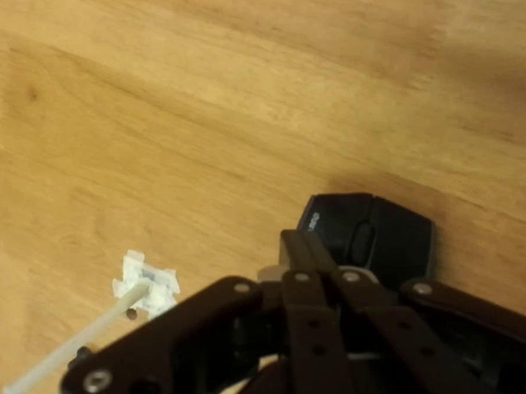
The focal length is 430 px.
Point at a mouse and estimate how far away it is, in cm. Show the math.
Position in the image: (375, 235)
Edges: (306, 206), (433, 264)
Apparent size = sqrt((433 - 306)^2 + (264 - 206)^2) = 140 px
Physical size: about 5.7 cm
Distance = focal length * physical size / apparent size = 430 * 5.7 / 140 = 17.5 cm
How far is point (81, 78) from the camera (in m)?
0.252
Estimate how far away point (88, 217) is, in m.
0.276
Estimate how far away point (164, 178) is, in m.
0.244
